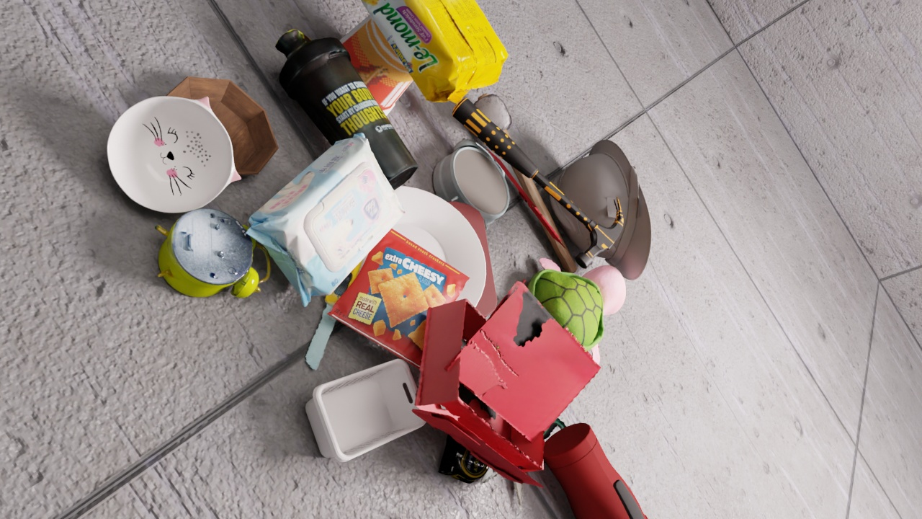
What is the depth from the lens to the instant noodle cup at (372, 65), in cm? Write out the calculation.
Opposite edges: (353, 28), (400, 97)
Actual span across the view ≈ 11.6 cm
Span in pixels = √((400 − 353)² + (97 − 28)²) = 83 px
Focal length ≈ 660 px
Distance = focal length × actual span / span in pixels = 660 × 11.6 / 83 = 92.2 cm
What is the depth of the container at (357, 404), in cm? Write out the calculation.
Opposite edges: (310, 426), (416, 389)
Actual span across the view ≈ 12.2 cm
Span in pixels = √((416 − 310)² + (426 − 389)²) = 112 px
Distance = focal length × actual span / span in pixels = 660 × 12.2 / 112 = 71.9 cm
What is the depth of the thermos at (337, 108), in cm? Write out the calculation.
Opposite edges: (295, 29), (394, 189)
Actual span across the view ≈ 23.9 cm
Span in pixels = √((394 − 295)² + (189 − 29)²) = 188 px
Distance = focal length × actual span / span in pixels = 660 × 23.9 / 188 = 83.9 cm
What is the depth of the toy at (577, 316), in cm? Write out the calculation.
Opposite edges: (532, 277), (618, 312)
Actual span across the view ≈ 14.2 cm
Span in pixels = √((618 − 532)² + (312 − 277)²) = 93 px
Distance = focal length × actual span / span in pixels = 660 × 14.2 / 93 = 100.8 cm
